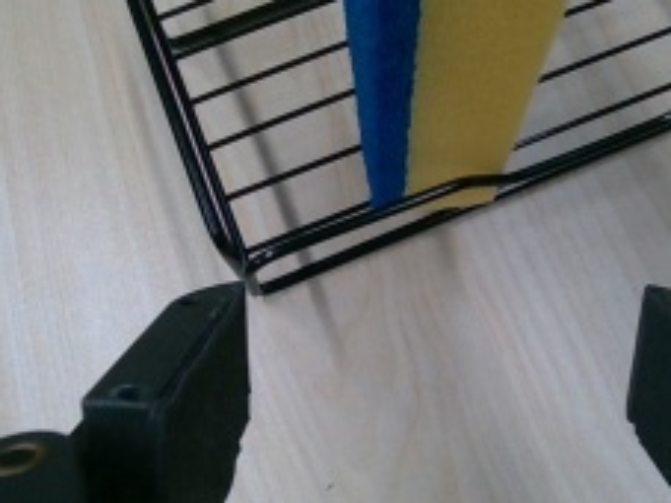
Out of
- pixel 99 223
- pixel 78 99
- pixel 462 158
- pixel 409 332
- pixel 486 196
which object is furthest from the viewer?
pixel 78 99

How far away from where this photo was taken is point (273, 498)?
0.185m

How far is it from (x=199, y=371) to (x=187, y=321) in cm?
1.1

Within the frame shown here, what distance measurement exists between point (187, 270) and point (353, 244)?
5.6cm

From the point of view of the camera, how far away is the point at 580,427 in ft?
0.600

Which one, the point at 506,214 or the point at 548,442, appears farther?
the point at 506,214

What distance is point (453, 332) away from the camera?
0.198 meters

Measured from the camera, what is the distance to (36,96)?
251 mm

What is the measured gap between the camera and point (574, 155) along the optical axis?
0.214 metres

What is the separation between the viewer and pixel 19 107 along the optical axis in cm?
25.0

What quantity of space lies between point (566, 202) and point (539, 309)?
0.039m

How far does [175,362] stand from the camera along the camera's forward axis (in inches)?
3.04

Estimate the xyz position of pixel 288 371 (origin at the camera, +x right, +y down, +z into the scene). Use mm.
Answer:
(-14, 37, 199)

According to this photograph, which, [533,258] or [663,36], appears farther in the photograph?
[663,36]

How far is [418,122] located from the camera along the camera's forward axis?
13.6 centimetres

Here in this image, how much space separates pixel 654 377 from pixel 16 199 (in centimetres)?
21.8

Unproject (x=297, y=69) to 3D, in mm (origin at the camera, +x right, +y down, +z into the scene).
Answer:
(-14, -67, 242)
